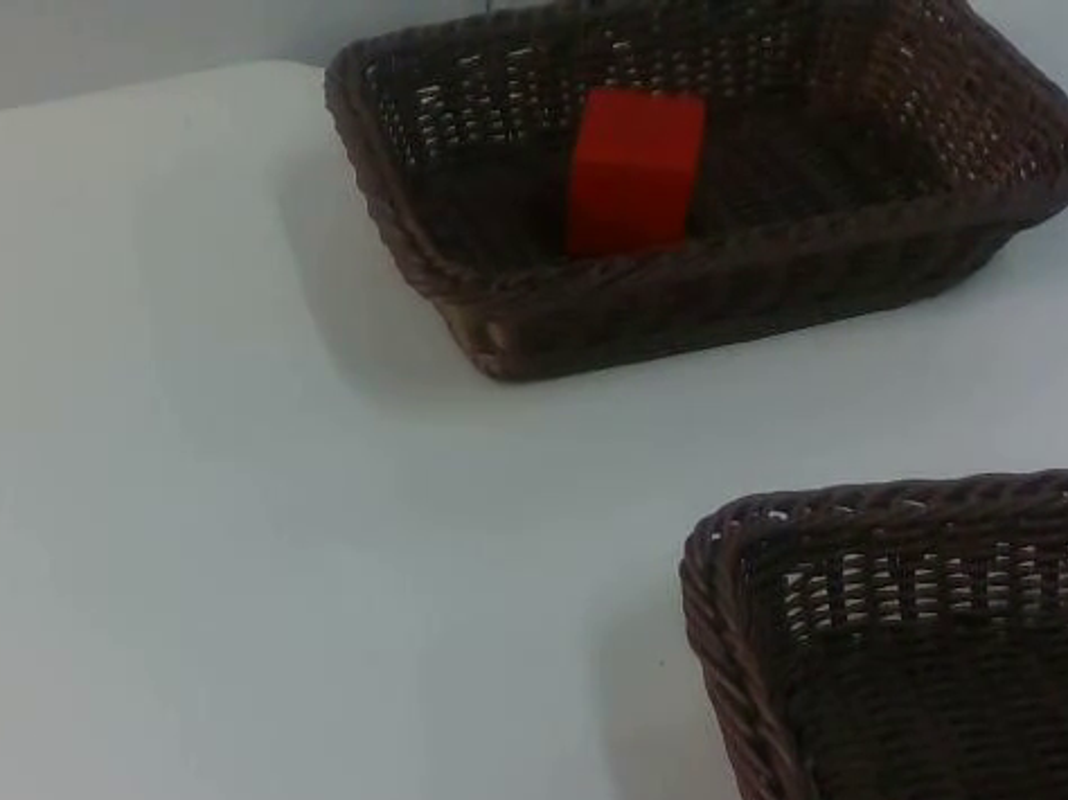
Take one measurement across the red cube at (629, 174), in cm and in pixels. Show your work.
Actual span ≈ 5.0 cm
Endpoints: (570, 169), (693, 180)
Apparent span = √((693 − 570)² + (180 − 169)²) = 123 px
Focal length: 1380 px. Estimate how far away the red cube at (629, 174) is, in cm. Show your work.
Distance from the camera = focal length × actual span / apparent span = 1380 × 5.0 / 123 = 56.1 cm
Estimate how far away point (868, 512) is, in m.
0.447
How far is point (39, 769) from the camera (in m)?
0.466
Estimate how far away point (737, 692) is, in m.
0.398
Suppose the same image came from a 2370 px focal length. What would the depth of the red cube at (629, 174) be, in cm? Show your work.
Distance from the camera = focal length × actual span / apparent span = 2370 × 5.0 / 123 = 96.3 cm
